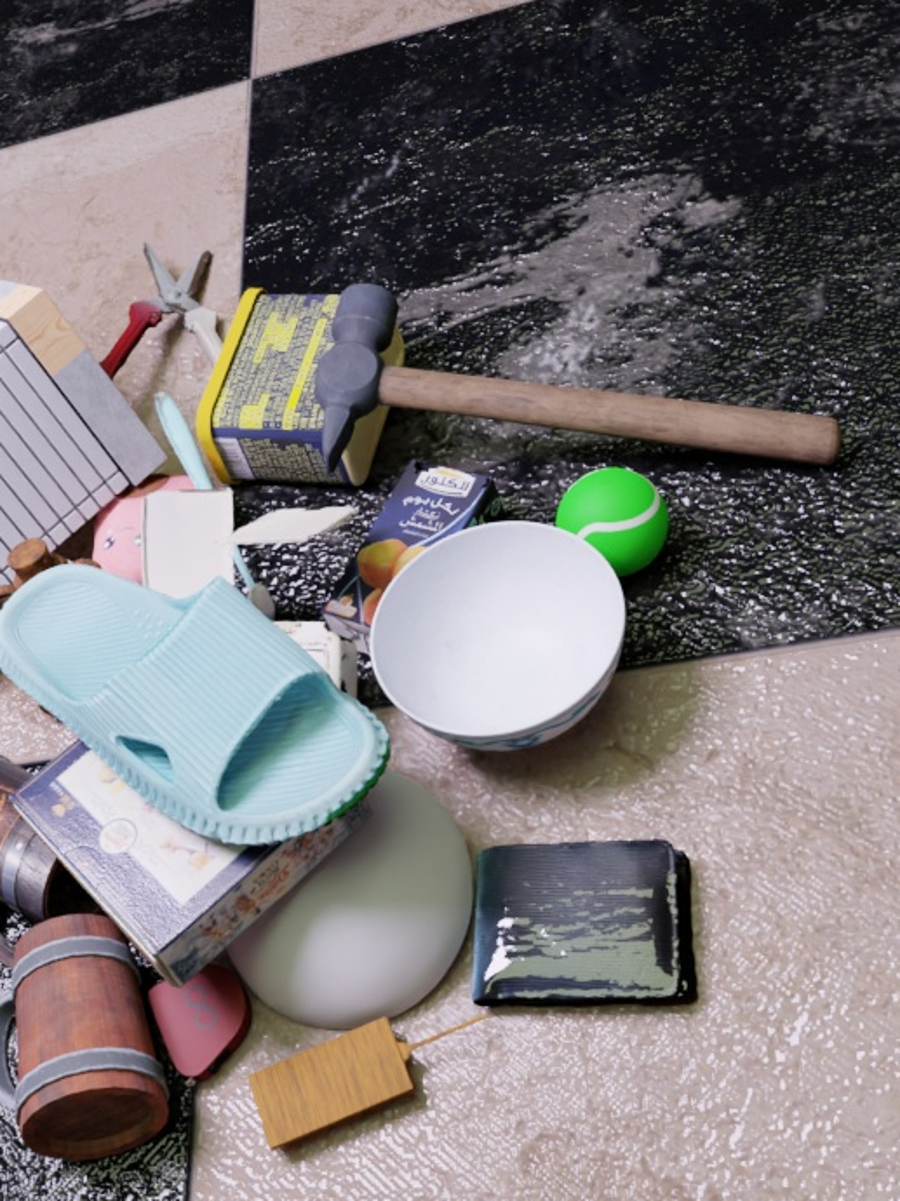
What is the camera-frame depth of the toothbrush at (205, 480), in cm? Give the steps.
Edge pixels: (159, 392), (271, 617)
Real size across the line of sight: about 16.8 cm
Size in the image = sqrt((271 - 159)^2 + (617 - 392)^2) = 251 px
Focal length: about 1600 px
Depth = focal length * real size / size in the image = 1600 * 16.8 / 251 = 107.1 cm
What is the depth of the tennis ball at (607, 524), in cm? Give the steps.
Edge pixels: (574, 481), (660, 551)
Real size across the line of sight: about 6.6 cm
Size in the image = sqrt((660 - 574)^2 + (551 - 481)^2) = 111 px
Depth = focal length * real size / size in the image = 1600 * 6.6 / 111 = 95.1 cm
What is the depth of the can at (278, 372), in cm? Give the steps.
Edge pixels: (288, 293), (288, 482)
Real size across the line of sight: about 13.1 cm
Size in the image = 482 - 293 = 189 px
Depth = focal length * real size / size in the image = 1600 * 13.1 / 189 = 110.9 cm
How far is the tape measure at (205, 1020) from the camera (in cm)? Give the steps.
Edge pixels: (165, 981), (201, 1078)
Real size across the line of sight: about 5.8 cm
Size in the image = sqrt((201 - 165)^2 + (1078 - 981)^2) = 103 px
Depth = focal length * real size / size in the image = 1600 * 5.8 / 103 = 90.1 cm
